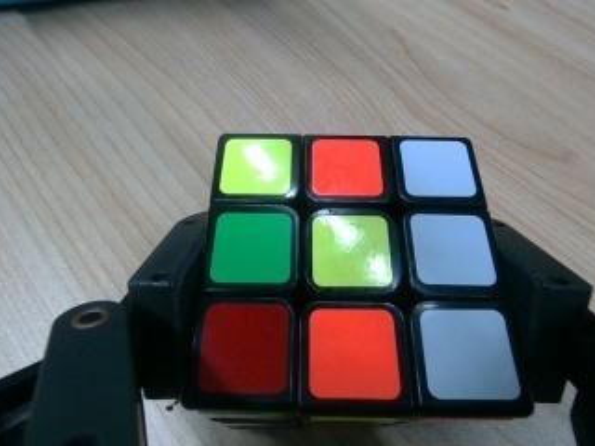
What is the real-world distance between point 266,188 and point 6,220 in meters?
0.12

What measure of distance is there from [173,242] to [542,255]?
66 millimetres

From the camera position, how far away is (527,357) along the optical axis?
6.6cm

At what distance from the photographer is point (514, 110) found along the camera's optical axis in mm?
167

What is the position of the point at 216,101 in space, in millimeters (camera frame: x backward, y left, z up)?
(-169, 34, 51)

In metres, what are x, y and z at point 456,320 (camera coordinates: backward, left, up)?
(-0.060, -0.024, -0.015)

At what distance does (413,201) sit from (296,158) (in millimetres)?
23

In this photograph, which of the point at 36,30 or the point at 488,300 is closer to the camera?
the point at 488,300

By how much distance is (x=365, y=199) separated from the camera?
0.07 m

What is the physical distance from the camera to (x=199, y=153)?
15.6 cm

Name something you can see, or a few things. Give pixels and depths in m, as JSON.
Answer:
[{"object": "colourful puzzle cube", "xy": [350, 270], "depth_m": 0.065}]

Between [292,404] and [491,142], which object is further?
[491,142]

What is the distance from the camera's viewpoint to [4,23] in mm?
194

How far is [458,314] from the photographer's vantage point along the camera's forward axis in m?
0.06

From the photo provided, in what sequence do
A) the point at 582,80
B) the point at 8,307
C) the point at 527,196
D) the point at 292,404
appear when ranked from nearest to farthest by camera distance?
the point at 292,404, the point at 8,307, the point at 527,196, the point at 582,80

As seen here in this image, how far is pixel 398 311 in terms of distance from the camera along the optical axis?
62 millimetres

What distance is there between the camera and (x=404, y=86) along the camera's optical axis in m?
0.17

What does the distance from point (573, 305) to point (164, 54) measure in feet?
0.60
